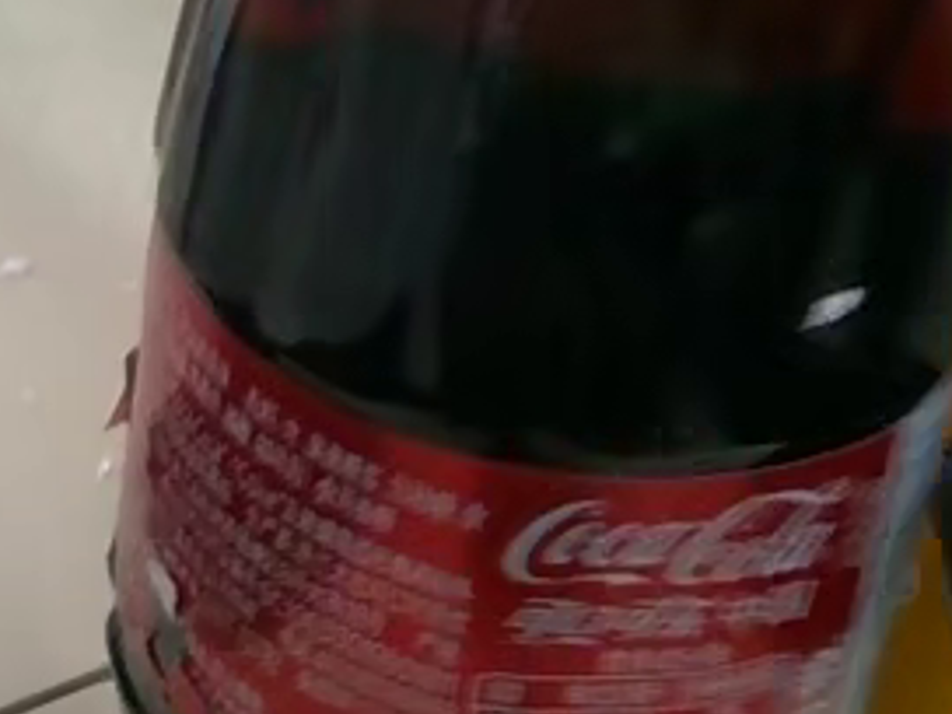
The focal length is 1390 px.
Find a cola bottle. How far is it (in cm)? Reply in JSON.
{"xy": [624, 491], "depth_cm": 6.9}
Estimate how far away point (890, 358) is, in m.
0.073
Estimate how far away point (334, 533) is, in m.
0.075
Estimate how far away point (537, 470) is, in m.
0.069
